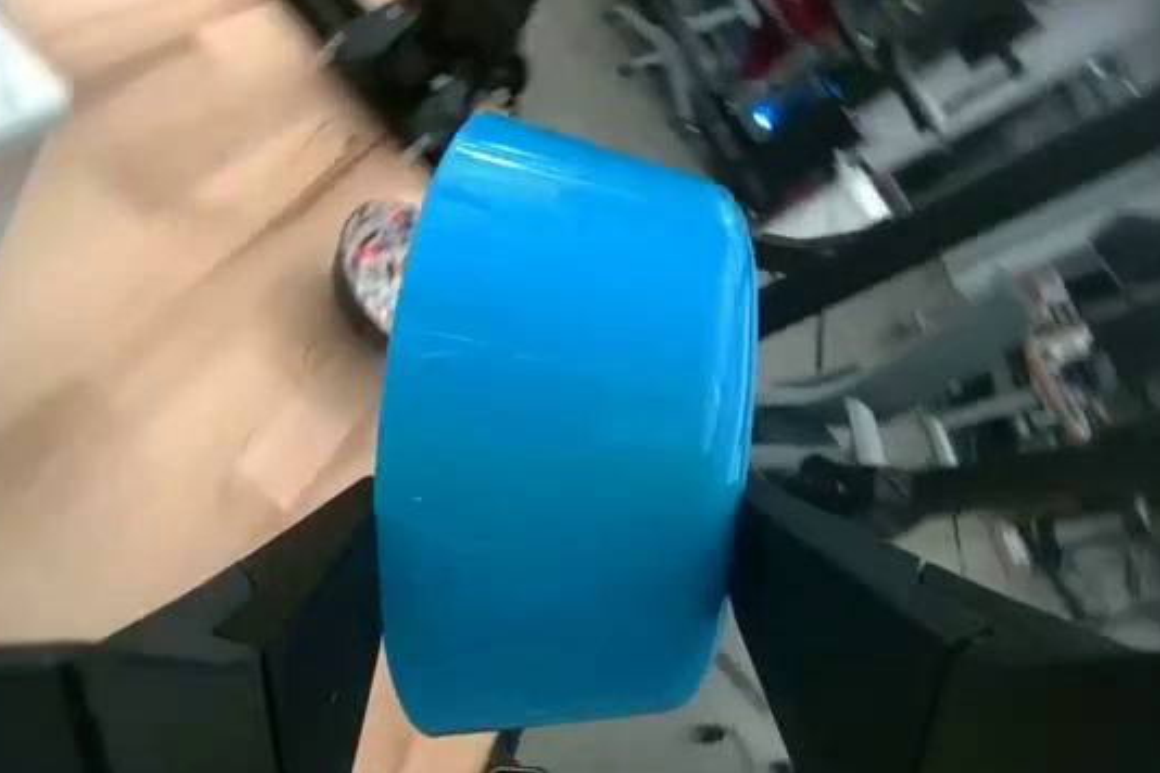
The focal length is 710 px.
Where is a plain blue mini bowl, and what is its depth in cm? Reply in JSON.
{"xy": [565, 417], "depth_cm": 8.9}
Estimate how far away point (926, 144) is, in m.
3.67
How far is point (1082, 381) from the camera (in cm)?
414.4
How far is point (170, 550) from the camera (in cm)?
36.6
